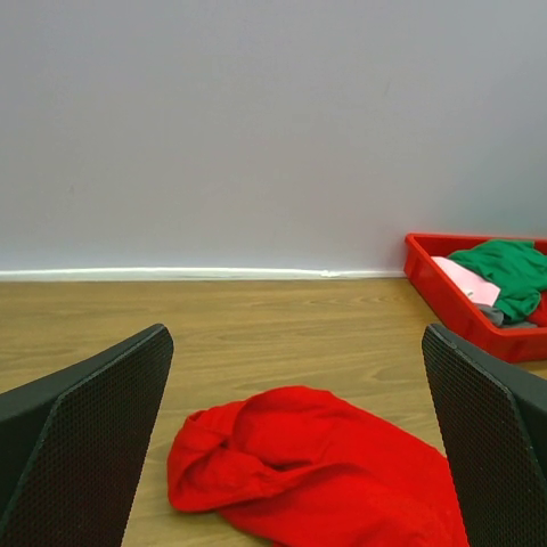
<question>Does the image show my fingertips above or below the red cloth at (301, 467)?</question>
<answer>In the image, the fingertips are above the red cloth at (301, 467).</answer>
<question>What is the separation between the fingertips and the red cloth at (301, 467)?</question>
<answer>Something like 337 mm.</answer>
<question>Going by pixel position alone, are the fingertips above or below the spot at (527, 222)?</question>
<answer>The fingertips appear below the spot at (527, 222) in the frame.</answer>
